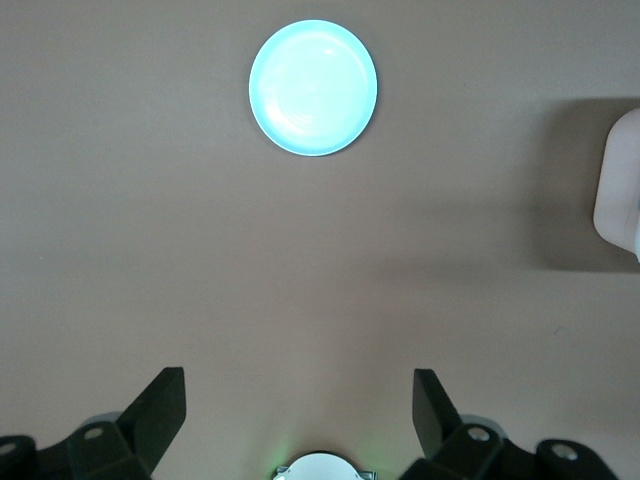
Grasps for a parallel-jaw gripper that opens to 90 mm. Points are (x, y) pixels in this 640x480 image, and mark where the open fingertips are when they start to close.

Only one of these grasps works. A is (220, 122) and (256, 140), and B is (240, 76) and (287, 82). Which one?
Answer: B

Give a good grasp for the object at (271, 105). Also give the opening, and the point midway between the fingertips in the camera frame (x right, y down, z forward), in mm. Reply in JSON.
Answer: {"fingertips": [[248, 64], [283, 84]], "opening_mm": 60, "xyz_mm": [-84, -250, 569]}

